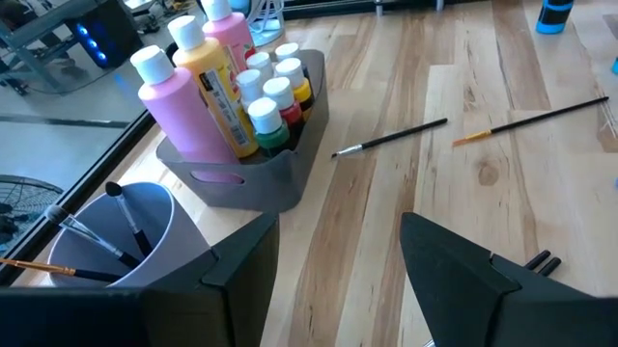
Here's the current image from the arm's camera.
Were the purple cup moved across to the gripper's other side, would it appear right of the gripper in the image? Yes
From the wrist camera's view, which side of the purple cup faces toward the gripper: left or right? Right
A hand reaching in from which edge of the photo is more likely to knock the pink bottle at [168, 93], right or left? Left
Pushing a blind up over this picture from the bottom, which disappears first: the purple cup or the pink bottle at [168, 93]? The purple cup
